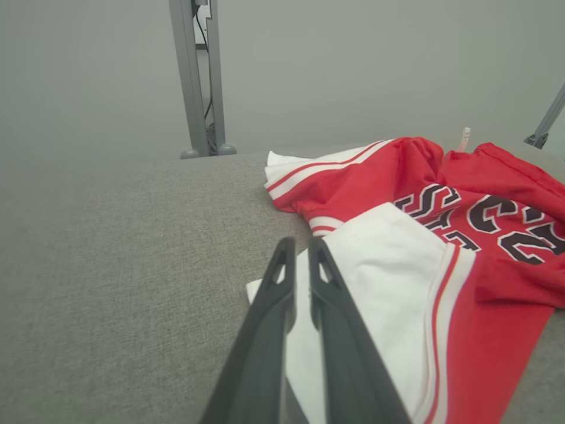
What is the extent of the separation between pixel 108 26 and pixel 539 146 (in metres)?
1.172

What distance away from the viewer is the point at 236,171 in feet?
1.033

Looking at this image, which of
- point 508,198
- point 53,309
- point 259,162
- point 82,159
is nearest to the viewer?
point 53,309

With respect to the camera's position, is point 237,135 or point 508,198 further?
point 237,135

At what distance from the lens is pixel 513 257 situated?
0.674ft

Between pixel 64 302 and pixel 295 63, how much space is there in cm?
53.5

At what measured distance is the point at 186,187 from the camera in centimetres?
28.2

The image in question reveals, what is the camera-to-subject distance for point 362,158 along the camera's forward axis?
0.808ft

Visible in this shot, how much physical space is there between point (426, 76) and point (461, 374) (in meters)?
0.681

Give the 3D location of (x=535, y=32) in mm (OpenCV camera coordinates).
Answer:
(601, -431, 626)

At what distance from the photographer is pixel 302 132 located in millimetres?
654

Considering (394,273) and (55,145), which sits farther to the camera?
(55,145)

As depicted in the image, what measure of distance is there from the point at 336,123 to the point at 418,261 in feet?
1.812

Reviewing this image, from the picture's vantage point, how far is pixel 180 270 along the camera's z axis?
19.4cm

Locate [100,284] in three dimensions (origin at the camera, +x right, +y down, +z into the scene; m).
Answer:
(-0.111, 0.045, 0.183)

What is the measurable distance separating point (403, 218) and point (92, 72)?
0.528 meters

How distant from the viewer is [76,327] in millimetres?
160

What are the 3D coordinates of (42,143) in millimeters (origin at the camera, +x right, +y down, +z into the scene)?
(-409, -116, 518)

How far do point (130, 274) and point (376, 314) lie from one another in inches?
6.02

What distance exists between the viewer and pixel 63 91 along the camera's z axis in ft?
1.574

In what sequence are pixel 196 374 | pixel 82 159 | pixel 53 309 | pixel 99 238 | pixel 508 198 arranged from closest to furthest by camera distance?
pixel 196 374
pixel 53 309
pixel 99 238
pixel 508 198
pixel 82 159

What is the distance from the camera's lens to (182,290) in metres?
0.182

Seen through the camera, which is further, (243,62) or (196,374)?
(243,62)
